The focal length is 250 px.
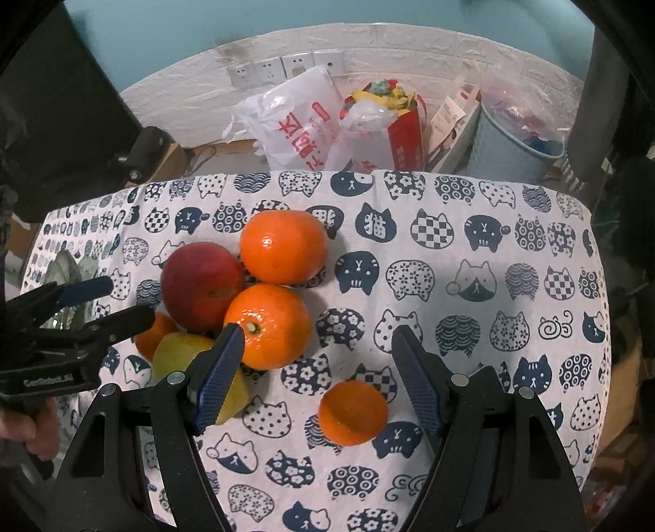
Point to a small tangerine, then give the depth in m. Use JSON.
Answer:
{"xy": [353, 412], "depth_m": 0.139}

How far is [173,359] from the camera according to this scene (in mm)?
149

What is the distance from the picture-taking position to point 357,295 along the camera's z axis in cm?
20.4

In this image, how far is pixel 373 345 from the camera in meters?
0.19

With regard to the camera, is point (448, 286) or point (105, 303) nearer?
point (448, 286)

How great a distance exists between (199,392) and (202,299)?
0.12 m

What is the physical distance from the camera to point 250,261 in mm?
179

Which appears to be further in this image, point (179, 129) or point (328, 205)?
point (179, 129)

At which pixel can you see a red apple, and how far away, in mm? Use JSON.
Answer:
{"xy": [203, 285], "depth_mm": 170}

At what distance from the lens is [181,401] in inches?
2.53

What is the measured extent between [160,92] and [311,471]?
41.25 inches

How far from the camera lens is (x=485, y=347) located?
6.66 inches

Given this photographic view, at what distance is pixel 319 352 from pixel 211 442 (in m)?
0.13

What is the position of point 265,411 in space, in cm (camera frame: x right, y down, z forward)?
(-4.3, 12.3, 18.3)

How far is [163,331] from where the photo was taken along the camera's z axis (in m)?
0.18

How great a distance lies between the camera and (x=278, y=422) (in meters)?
0.18

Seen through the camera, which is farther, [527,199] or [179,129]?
[179,129]

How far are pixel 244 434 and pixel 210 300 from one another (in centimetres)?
12.1

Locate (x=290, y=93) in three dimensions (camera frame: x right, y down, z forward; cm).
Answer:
(-6.5, -43.0, 52.4)
